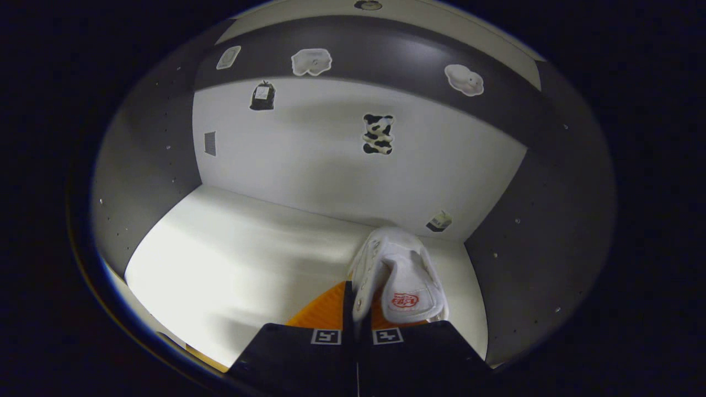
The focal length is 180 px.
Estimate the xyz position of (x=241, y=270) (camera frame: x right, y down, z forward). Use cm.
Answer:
(-12.3, 8.4, 15.3)

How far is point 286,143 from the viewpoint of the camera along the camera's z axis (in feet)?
0.629

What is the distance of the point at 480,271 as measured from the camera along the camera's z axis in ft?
0.640

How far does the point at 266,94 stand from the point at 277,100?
20 millimetres

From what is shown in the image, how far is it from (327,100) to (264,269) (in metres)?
0.217

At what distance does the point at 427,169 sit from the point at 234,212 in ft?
0.894

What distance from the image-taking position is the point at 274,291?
14.5cm

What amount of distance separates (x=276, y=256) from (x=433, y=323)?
6.93 inches

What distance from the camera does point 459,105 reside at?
5.55 inches

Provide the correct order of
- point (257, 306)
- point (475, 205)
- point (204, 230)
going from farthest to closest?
1. point (475, 205)
2. point (204, 230)
3. point (257, 306)

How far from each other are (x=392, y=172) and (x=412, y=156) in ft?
0.107

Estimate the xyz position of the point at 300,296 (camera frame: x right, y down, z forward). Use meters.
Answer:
(-0.053, 0.106, 0.149)

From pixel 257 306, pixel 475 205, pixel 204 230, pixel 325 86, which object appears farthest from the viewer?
pixel 475 205

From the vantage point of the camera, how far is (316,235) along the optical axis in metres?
0.225

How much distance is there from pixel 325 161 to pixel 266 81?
0.455 ft

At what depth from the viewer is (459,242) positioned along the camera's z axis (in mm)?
264

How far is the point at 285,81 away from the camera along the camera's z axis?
0.142 meters

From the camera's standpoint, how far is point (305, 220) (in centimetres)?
24.4

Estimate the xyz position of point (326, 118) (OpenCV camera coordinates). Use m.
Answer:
(-0.030, -0.103, 0.171)

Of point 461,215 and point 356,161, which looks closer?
point 356,161

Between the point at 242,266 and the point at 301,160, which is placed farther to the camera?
the point at 301,160

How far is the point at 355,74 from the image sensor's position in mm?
136

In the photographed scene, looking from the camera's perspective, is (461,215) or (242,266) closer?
(242,266)
